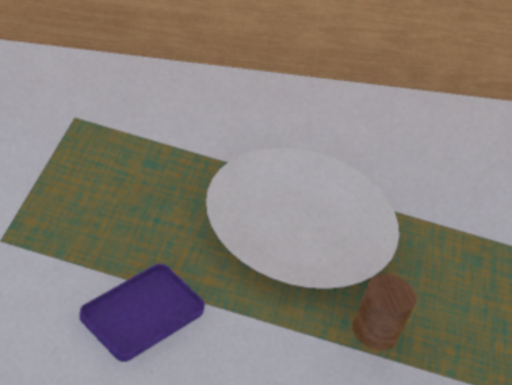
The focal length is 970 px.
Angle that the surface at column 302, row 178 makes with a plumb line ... 68°
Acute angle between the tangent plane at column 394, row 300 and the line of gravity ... 90°
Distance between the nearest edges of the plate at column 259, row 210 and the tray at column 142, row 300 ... 6 cm
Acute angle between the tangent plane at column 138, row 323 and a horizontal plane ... 0°
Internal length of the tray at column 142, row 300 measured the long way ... 10 cm
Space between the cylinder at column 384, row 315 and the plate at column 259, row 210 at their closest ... 2 cm
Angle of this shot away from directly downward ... 48°
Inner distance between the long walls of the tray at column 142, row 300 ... 7 cm
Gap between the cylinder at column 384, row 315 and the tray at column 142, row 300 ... 14 cm
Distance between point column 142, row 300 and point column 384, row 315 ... 22 cm
